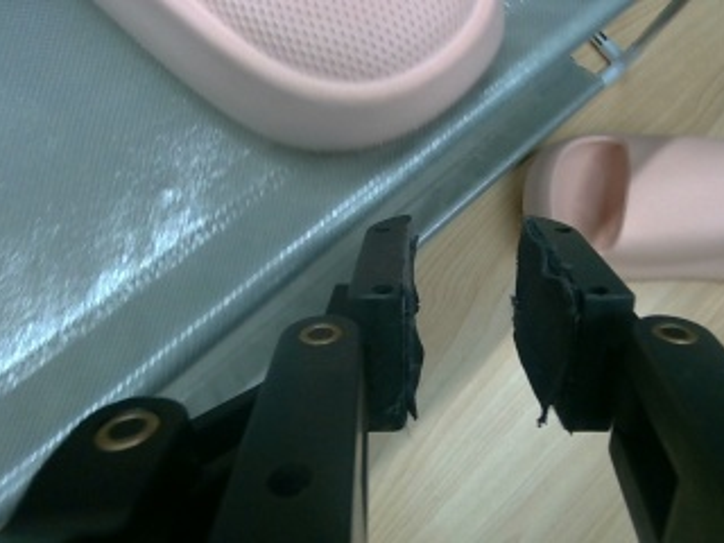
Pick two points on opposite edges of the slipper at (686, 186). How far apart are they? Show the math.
Actual size ~ 9.7 cm
Endpoints: (682, 277), (689, 137)
Size in pixels = sqrt((689 - 682)**2 + (277 - 137)**2) = 140 px
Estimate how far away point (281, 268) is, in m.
0.14
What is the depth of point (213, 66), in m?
0.12
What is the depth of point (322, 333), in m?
0.08
